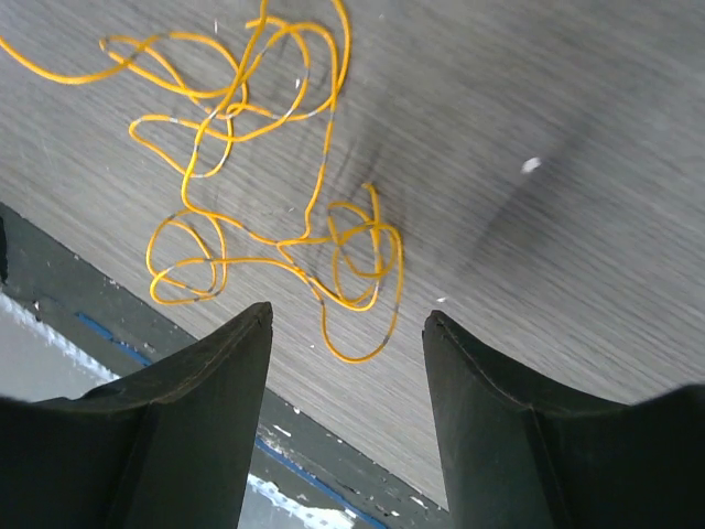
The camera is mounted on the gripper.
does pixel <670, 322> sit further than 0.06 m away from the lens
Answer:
yes
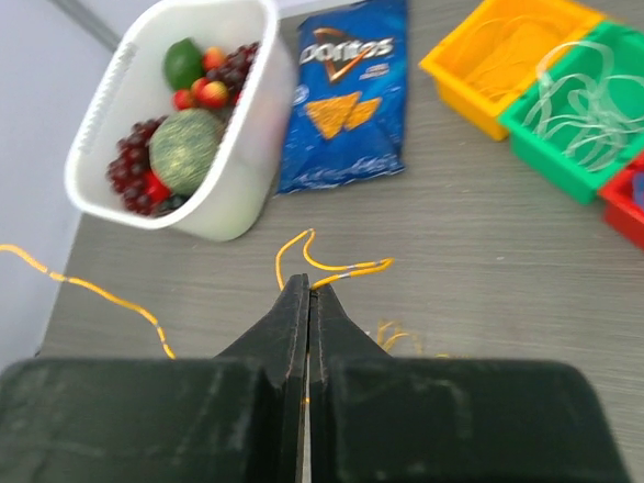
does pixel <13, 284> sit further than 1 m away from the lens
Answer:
no
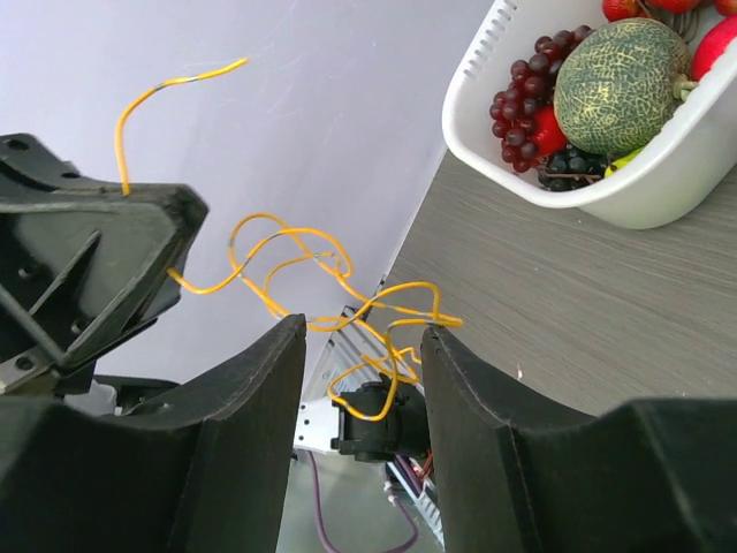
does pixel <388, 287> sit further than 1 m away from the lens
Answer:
no
